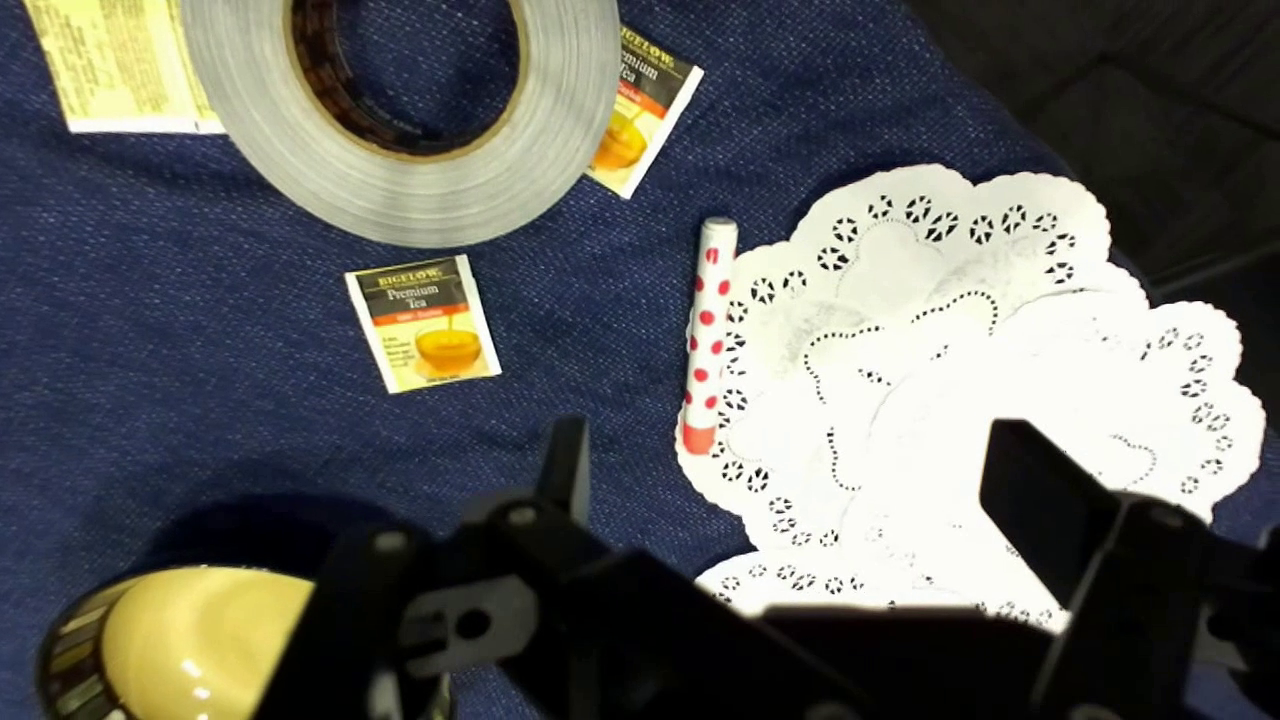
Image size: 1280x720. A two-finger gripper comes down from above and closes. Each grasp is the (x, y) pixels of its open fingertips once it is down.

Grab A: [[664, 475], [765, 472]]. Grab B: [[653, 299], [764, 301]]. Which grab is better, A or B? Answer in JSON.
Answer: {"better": "B", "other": "misses"}

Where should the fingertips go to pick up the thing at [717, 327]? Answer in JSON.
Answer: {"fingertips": [[665, 340], [741, 340]]}

